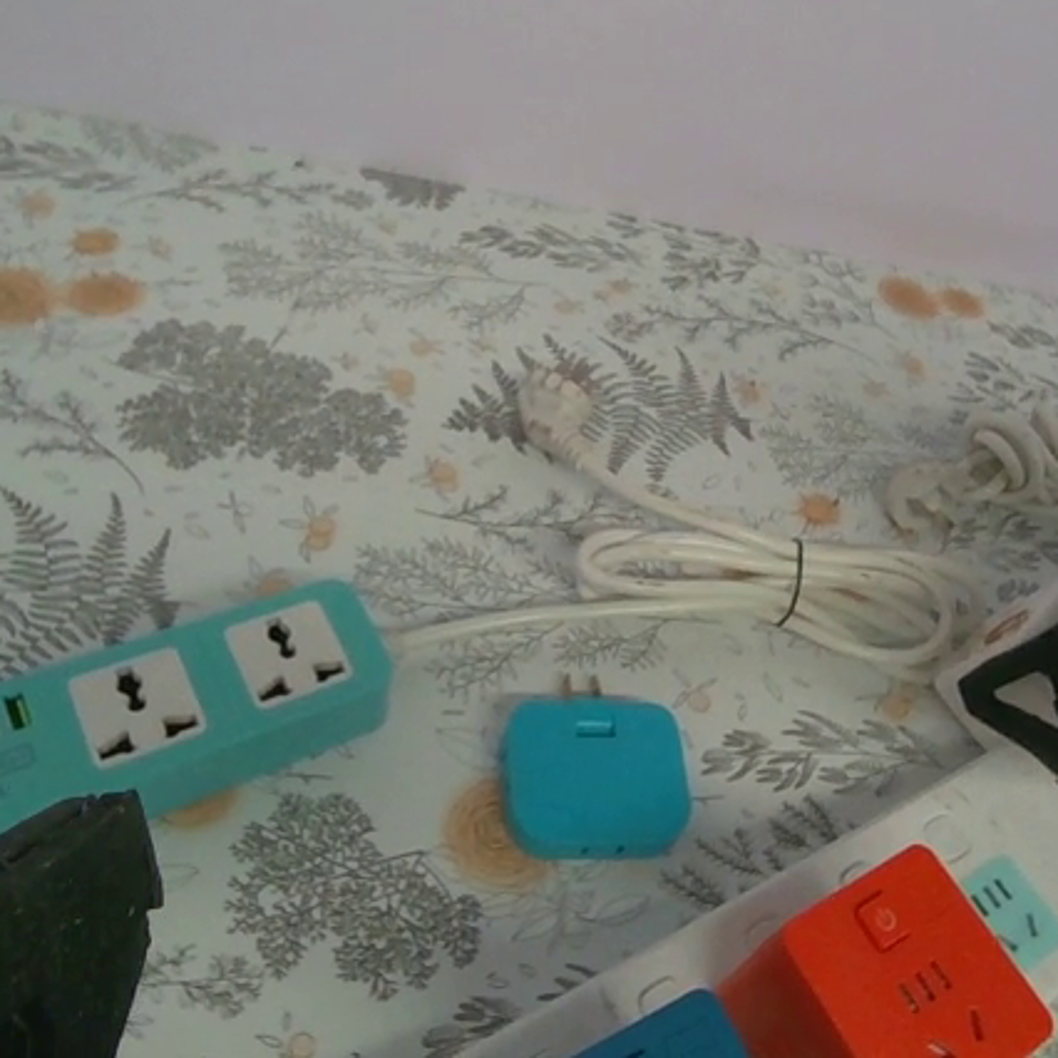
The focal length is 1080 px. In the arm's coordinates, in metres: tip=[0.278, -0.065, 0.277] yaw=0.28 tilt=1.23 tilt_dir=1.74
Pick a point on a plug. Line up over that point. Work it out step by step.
Plug: pixel (589, 758)
Going straight down, the gripper lands: below the image
Gap right in the image ≈ 0.055 m
Gap up in the image ≈ 0.150 m
Image right, in the arm's axes = (cos(yaw), sin(yaw)) = (cos(0.28), sin(0.28)) = (0.961, 0.276)
Image up, in the arm's axes = (-sin(yaw), cos(yaw)) = (-0.276, 0.961)
Move = gap right * image right + gap up * image up = 0.055 * (0.961, 0.276) + 0.150 * (-0.276, 0.961) = (0.011, 0.159) m
New position = tip + move = (0.278, -0.065) + (0.011, 0.159) = (0.289, 0.094) m
Distance to move = sqrt(0.011^2 + 0.159^2) = 0.159 m
Lined up before moving (within 0.02 m)? 0.159 >= 0.02, so no
